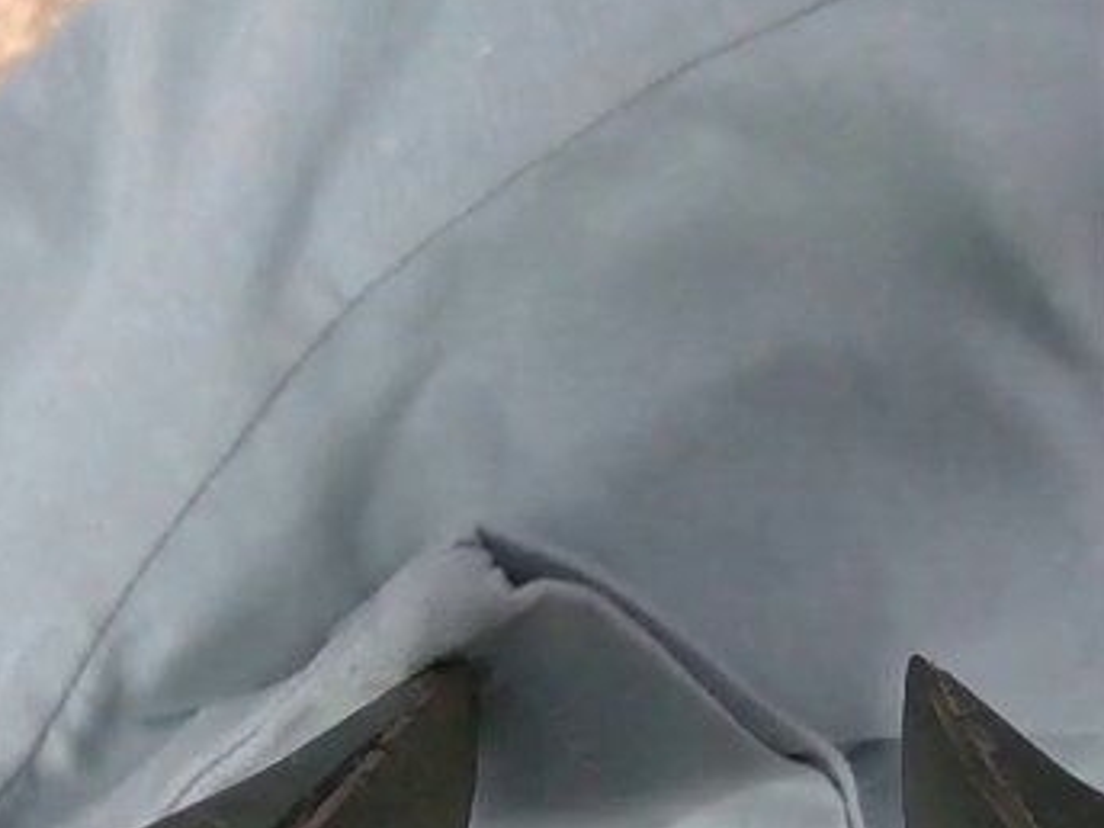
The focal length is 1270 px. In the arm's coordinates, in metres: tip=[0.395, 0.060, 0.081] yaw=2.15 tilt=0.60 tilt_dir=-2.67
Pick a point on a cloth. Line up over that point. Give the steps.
Cloth: pixel (649, 242)
Going straight down, the gripper lands at: (673, 550)
Error right in the image: about -0.004 m
Error up in the image: about 0.049 m
Image right, in the arm's axes = (cos(yaw), sin(yaw)) = (cos(2.15), sin(2.15)) = (-0.547, 0.837)
Image up, in the arm's axes = (-sin(yaw), cos(yaw)) = (-0.837, -0.547)
Move = error right * image right + error up * image up = -0.004 * (-0.547, 0.837) + 0.049 * (-0.837, -0.547) = (-0.039, -0.030) m
Goal = tip + move = (0.395, 0.060) + (-0.039, -0.030) = (0.356, 0.030) m
Length of the move = sqrt((-0.039)^2 + (-0.030)^2) = 0.049 m
Lined up already (within 0.02 m)? 0.049 >= 0.02, so no
